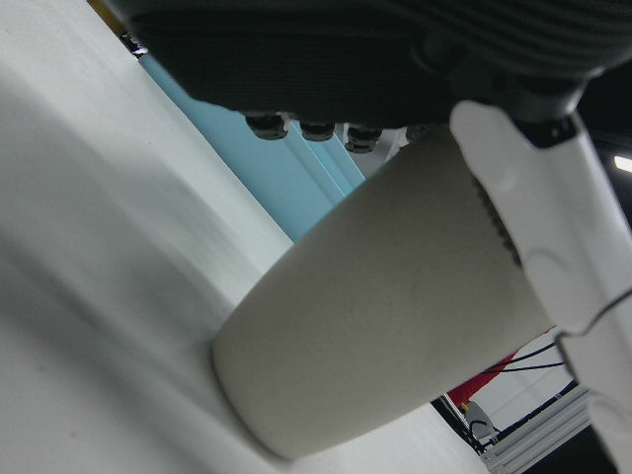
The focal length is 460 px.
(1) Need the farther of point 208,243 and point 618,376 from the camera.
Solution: Point 208,243.
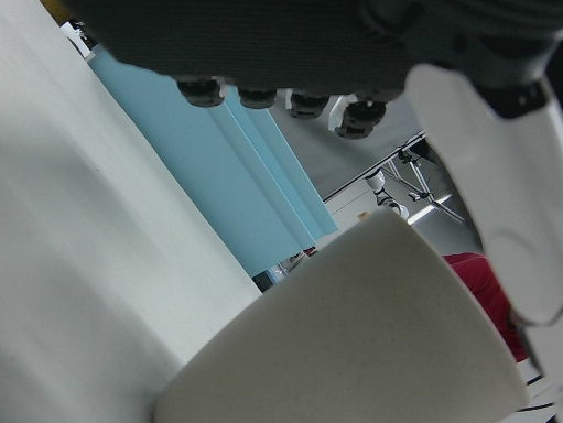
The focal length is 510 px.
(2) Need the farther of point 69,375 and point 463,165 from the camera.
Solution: Point 69,375.
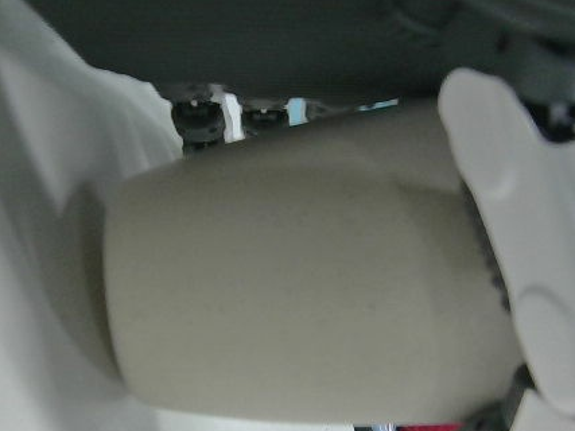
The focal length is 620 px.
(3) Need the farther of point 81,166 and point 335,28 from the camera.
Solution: Point 81,166.
